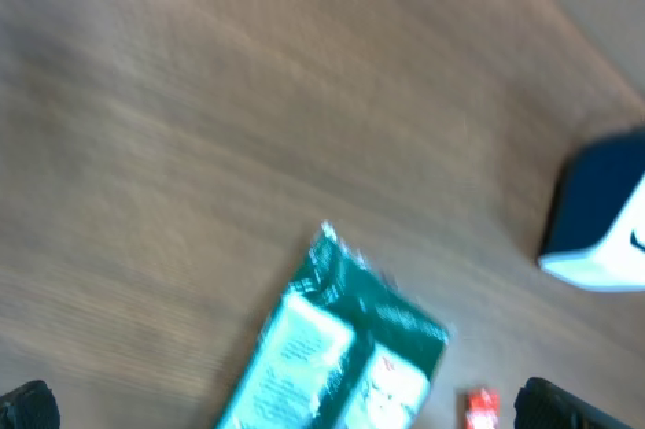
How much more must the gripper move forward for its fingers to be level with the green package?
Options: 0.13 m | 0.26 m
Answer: 0.13 m
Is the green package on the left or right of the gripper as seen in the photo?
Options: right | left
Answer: right
